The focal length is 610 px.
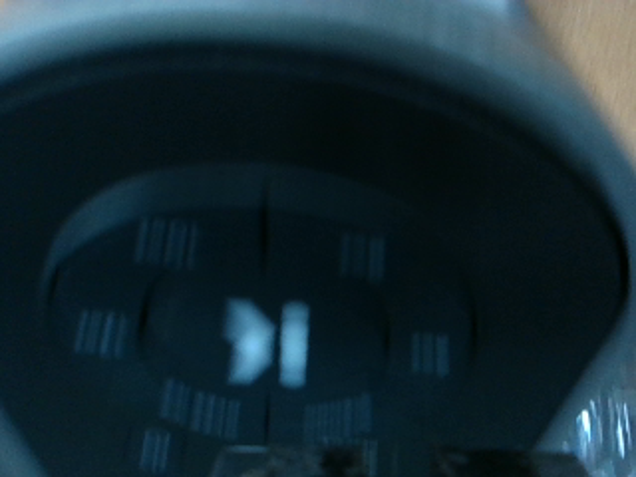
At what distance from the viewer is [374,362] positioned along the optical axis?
0.101 metres

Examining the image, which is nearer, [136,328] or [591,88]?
[136,328]

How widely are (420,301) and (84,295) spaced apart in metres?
0.050

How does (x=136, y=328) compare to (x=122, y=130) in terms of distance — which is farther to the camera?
(x=136, y=328)

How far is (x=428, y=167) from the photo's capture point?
0.241ft

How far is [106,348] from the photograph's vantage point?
0.327 feet

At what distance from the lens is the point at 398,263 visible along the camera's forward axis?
8.4 centimetres

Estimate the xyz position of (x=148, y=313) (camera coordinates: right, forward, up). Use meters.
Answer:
(-0.027, 0.092, -0.011)

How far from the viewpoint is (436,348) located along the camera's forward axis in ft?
0.320

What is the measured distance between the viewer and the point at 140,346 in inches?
3.89

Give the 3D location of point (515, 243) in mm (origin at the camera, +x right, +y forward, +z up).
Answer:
(25, 81, -1)

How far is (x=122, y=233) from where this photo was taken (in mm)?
82

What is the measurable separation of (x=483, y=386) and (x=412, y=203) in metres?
0.044

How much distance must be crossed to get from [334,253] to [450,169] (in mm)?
20

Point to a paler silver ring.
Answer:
(120, 60)

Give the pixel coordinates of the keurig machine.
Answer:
(299,239)

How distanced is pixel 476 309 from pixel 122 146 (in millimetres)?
54

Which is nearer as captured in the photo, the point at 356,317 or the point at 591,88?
the point at 356,317

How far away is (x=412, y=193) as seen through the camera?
7.6 centimetres
